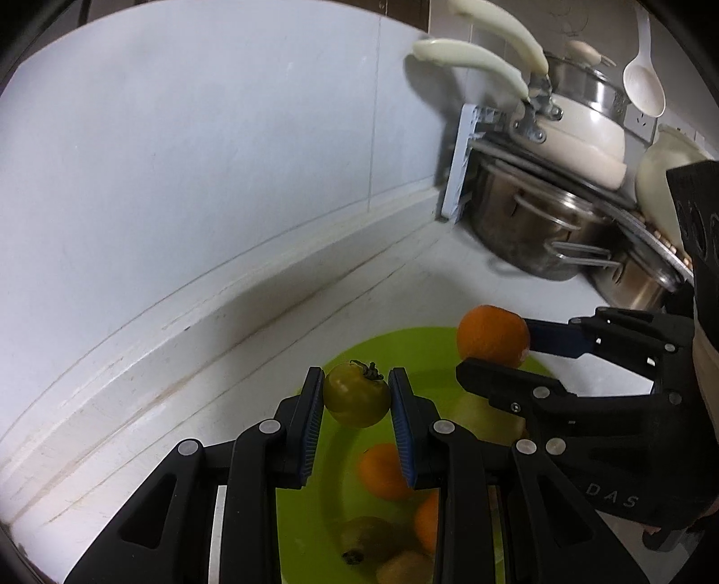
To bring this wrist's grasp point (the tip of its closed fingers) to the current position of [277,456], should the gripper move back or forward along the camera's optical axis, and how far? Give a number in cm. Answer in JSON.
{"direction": "back", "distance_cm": 6.2}

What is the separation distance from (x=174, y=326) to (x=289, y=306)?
99 millimetres

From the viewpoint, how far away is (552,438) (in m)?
0.067

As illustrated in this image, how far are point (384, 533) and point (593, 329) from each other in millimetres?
147

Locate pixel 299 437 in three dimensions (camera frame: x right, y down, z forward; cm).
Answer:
(-1.7, 4.0, 7.4)

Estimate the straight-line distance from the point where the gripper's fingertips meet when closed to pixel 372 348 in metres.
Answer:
0.055

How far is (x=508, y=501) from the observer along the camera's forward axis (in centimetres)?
5.2

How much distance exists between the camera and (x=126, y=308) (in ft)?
0.419

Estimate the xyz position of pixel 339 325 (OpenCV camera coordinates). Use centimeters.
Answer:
(-1.4, 1.7, 22.3)

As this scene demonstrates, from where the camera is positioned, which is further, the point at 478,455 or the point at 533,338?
the point at 533,338

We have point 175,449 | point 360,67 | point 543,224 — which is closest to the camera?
point 175,449

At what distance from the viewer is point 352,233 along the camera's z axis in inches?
9.56

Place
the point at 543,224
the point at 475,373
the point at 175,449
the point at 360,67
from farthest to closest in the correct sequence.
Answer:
the point at 543,224 > the point at 360,67 > the point at 475,373 > the point at 175,449

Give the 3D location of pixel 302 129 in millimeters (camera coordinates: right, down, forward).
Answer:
(-37, -121, 159)

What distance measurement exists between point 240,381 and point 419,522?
14.9 cm

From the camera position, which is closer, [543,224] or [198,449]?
[198,449]

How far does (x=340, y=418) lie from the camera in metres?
0.104

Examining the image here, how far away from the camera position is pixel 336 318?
0.228m

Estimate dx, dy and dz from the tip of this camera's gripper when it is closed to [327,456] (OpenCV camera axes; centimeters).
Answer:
(-1.6, 5.1, 0.8)

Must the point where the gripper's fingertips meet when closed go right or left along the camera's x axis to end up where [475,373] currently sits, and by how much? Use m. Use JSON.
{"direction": "right", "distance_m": 0.054}

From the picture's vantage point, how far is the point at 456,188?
11.85 inches

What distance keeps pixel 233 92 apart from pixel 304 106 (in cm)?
5.3

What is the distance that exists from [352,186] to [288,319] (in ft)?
0.424

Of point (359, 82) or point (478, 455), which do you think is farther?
point (359, 82)

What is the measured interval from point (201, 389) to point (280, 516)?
0.110 m

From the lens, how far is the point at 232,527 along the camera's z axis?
3.9 centimetres

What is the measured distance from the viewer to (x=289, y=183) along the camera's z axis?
181 millimetres
